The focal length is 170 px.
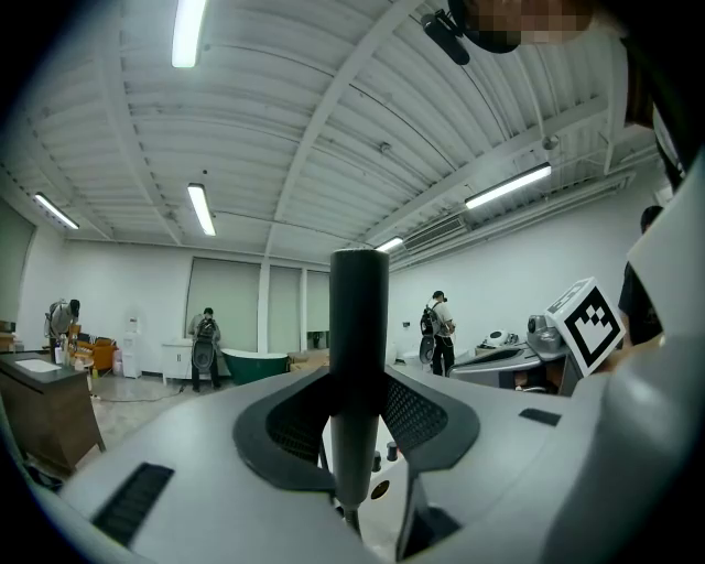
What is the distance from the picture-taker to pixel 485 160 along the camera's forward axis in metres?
1.339

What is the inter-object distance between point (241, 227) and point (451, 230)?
3.754 metres

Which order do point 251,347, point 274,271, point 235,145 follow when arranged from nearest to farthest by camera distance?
point 235,145 < point 251,347 < point 274,271

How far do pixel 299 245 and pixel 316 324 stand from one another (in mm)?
1998

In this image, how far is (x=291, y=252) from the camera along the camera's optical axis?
375.9cm

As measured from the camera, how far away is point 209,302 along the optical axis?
2811mm

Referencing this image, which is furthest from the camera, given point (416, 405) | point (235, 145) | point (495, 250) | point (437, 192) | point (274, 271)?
point (274, 271)

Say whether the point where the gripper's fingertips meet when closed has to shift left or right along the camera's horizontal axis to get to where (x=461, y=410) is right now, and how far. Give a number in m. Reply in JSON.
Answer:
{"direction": "right", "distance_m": 0.047}

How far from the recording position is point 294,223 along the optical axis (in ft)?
8.986

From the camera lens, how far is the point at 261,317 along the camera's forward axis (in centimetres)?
328.3

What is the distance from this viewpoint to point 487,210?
2.378 m

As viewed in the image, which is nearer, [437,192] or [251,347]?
[437,192]

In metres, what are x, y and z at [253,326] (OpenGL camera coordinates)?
(-2.163, -0.963, -3.251)

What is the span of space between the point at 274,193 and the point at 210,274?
2425mm

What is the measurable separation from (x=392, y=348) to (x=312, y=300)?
2409 millimetres

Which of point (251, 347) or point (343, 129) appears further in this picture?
point (251, 347)

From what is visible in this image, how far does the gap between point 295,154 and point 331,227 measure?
1.669 m

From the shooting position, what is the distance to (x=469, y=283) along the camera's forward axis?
2896 millimetres

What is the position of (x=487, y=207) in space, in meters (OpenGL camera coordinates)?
(2.337, 1.308, -2.285)

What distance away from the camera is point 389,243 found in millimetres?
2958

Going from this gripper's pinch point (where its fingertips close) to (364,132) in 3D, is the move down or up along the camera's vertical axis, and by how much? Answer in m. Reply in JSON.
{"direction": "up", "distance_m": 1.496}

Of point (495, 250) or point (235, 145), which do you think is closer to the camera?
point (235, 145)

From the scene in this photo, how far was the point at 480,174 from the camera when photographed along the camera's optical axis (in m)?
1.637

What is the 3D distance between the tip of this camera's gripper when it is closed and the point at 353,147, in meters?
1.962

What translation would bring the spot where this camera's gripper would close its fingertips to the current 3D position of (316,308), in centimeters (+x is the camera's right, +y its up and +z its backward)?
(-94.4, -62.7, -406.6)

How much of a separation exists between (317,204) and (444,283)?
2963 mm

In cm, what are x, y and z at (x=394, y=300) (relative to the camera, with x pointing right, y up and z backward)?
(114.0, -48.3, -444.2)
